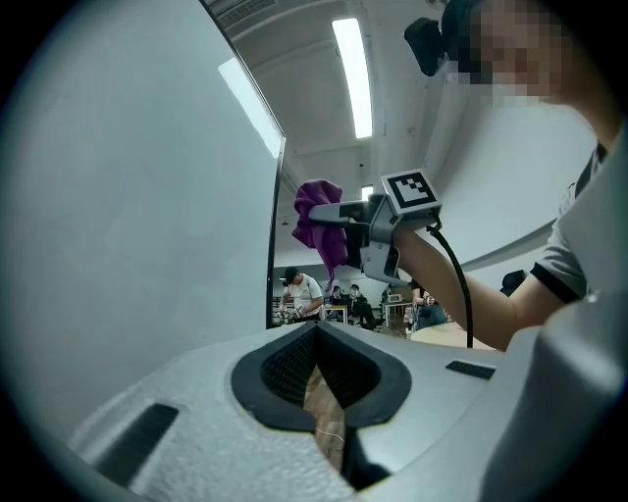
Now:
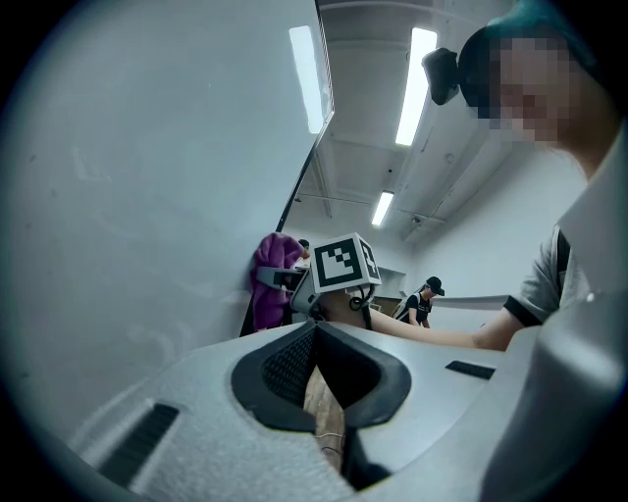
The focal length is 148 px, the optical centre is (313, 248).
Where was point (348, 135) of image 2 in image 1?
[310, 146]
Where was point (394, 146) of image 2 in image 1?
[357, 141]
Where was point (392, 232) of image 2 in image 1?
hidden
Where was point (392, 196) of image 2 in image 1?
[371, 188]
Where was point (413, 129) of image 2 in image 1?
[369, 118]
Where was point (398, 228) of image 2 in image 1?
hidden
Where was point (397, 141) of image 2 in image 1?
[358, 135]
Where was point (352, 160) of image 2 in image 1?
[323, 168]
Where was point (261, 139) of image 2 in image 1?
[209, 216]
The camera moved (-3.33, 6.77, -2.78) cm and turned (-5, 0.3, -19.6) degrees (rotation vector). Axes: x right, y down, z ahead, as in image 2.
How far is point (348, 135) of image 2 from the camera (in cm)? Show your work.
Match in image 1: (310, 146)
Lens distortion: too large to triangulate
Depth ≈ 202.3 cm
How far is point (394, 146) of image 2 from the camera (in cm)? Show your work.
Match in image 1: (357, 141)
Lens distortion: too large to triangulate
Depth ≈ 187.9 cm
